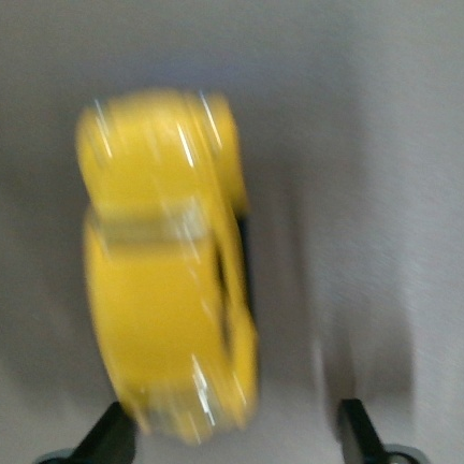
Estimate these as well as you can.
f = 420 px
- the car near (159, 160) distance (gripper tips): 10.5 centimetres
